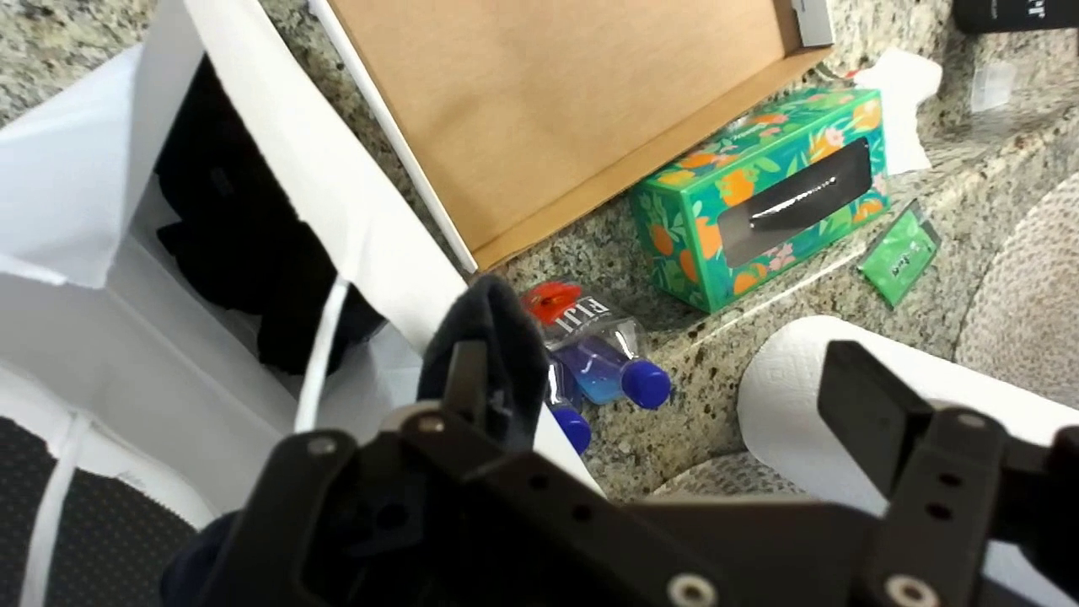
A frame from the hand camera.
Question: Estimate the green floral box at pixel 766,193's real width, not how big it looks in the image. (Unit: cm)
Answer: Approximately 13.8 cm.

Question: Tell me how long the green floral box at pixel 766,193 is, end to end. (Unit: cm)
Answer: 23.6 cm.

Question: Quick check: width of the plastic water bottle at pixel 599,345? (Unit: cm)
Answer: Somewhere near 6.3 cm.

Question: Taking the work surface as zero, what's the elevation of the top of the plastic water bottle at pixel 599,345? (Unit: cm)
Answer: It reaches 6.6 cm.

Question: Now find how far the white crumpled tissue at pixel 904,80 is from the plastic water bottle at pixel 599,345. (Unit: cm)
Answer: 48.3 cm

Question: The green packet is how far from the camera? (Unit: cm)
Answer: It's roughly 58.1 cm from the lens.

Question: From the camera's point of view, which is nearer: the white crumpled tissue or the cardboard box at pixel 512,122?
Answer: It looks like the cardboard box is nearer.

